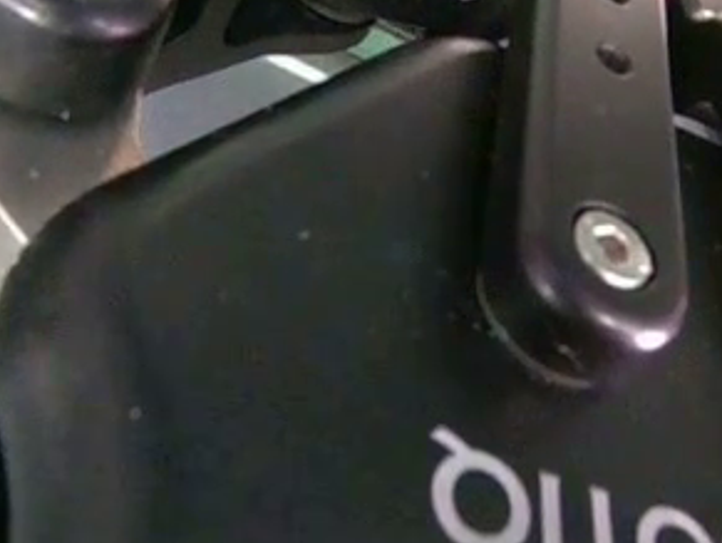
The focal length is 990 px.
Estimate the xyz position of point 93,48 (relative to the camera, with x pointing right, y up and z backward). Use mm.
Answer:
(-18, 15, -69)

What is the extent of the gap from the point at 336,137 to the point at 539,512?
0.099ft

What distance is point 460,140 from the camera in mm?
77

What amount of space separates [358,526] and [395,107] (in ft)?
0.114

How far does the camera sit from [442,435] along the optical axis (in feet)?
0.192

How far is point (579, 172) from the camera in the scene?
0.229 ft

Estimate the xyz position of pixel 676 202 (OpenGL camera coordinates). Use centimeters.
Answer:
(2.4, 0.5, -7.2)

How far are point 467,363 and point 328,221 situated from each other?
0.013m

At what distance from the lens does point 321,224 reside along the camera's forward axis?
6.6 centimetres

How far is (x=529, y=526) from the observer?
5.6cm

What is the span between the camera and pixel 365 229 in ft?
0.219

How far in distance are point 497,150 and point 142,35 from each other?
27mm

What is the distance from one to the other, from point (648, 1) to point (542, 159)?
0.101 feet

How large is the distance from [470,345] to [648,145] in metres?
0.024

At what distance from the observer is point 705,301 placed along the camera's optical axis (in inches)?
2.93

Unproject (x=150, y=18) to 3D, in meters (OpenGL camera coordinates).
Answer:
(-0.015, 0.018, -0.071)

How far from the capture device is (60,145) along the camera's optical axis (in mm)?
74

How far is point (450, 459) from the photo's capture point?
0.058m
